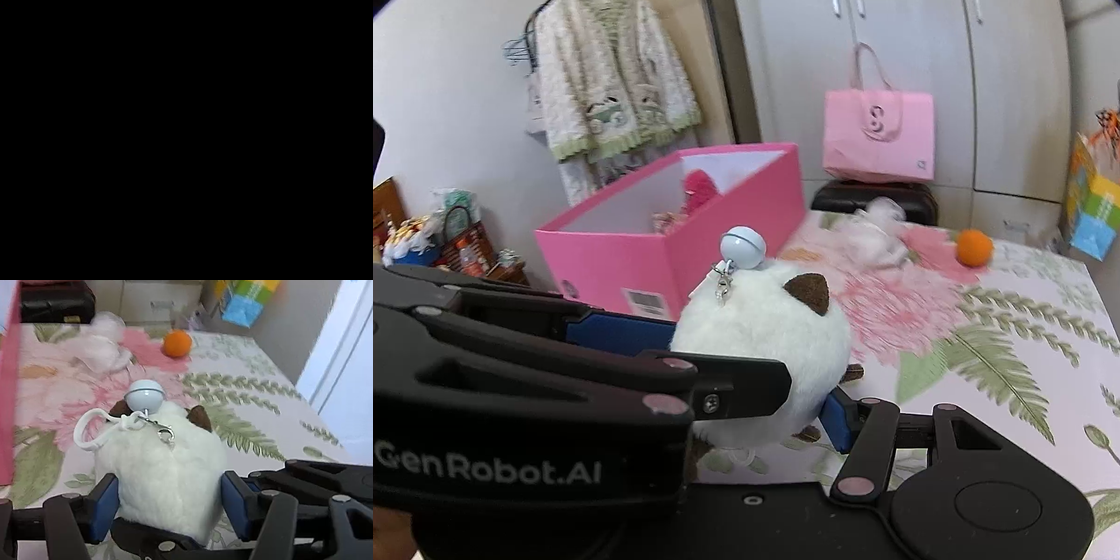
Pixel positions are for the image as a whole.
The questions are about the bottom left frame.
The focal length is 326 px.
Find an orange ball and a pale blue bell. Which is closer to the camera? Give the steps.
Orange ball: pixel (177, 343), depth ≈ 47.0 cm
Pale blue bell: pixel (144, 396), depth ≈ 16.0 cm
Depths: 16.0 < 47.0
Closer to the camera: pale blue bell
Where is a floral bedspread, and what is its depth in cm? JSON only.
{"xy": [251, 413], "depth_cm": 41.9}
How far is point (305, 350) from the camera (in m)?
0.807
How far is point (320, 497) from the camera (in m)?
0.147
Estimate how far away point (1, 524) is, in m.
0.075
